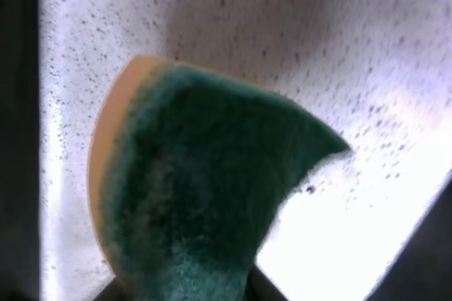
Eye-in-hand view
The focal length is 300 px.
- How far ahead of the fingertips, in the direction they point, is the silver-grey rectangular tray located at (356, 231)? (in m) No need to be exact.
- Roughly 0.04 m
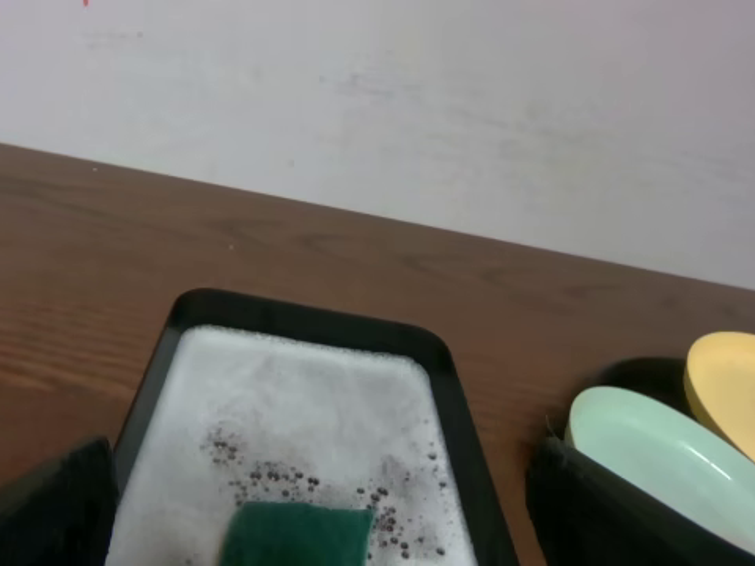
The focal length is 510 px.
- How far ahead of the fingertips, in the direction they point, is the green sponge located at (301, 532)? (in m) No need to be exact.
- Roughly 0.08 m
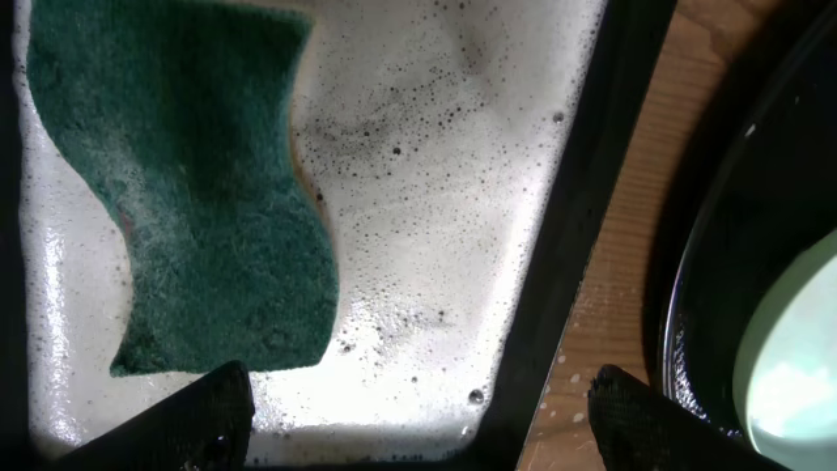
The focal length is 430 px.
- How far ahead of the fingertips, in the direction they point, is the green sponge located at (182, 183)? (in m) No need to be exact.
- Roughly 0.06 m
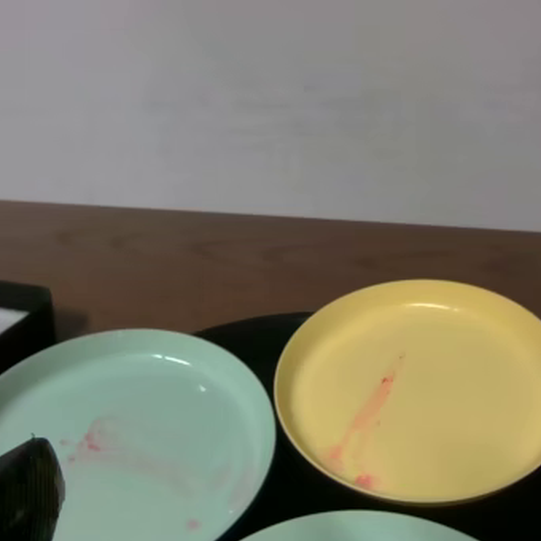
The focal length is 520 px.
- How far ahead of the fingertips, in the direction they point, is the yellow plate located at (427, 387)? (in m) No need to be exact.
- Roughly 0.21 m
